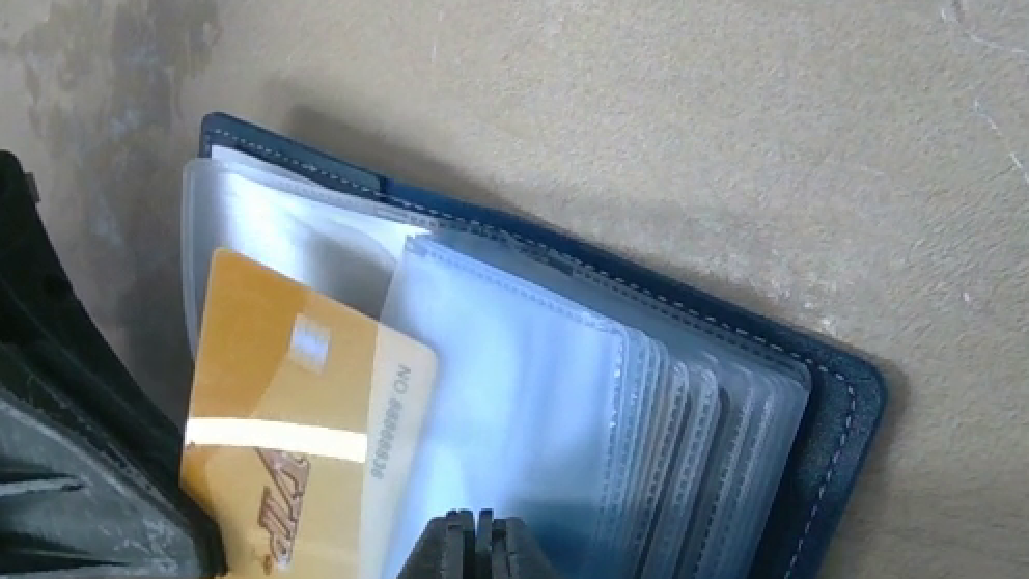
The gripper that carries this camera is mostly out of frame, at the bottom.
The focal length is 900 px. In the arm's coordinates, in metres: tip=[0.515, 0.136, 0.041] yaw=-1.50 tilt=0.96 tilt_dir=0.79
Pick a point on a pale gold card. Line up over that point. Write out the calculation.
Pale gold card: at (314, 380)
Where the gripper would land: (586, 515)
Gap right in the image ≈ -0.042 m
Gap up in the image ≈ 0.024 m
Image right, in the arm's axes = (cos(yaw), sin(yaw)) = (cos(-1.50), sin(-1.50)) = (0.071, -0.997)
Image up, in the arm's axes = (-sin(yaw), cos(yaw)) = (0.997, 0.071)
Move = gap right × image right + gap up × image up = -0.042 × (0.071, -0.997) + 0.024 × (0.997, 0.071) = (0.021, 0.044) m
New position = tip + move = (0.515, 0.136) + (0.021, 0.044) = (0.536, 0.180) m
Length of the move = √(0.021² + 0.044²) = 0.049 m
Lined up before the move (within 0.02 m)? 0.049 ≥ 0.02, so no
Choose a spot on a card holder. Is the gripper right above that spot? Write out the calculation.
Card holder: at (803, 494)
Where the gripper would land: (586, 515)
Gap right in the image ≈ 0.045 m
Gap up in the image ≈ 0.013 m
Image right, in the arm's axes = (cos(yaw), sin(yaw)) = (cos(-1.50), sin(-1.50)) = (0.071, -0.997)
Image up, in the arm's axes = (-sin(yaw), cos(yaw)) = (0.997, 0.071)
Move = gap right × image right + gap up × image up = 0.045 × (0.071, -0.997) + 0.013 × (0.997, 0.071) = (0.016, -0.044) m
New position = tip + move = (0.515, 0.136) + (0.016, -0.044) = (0.531, 0.092) m
Length of the move = √(0.016² + (-0.044)²) = 0.047 m
Lined up (within 0.02 m)? 0.047 ≥ 0.02, so no
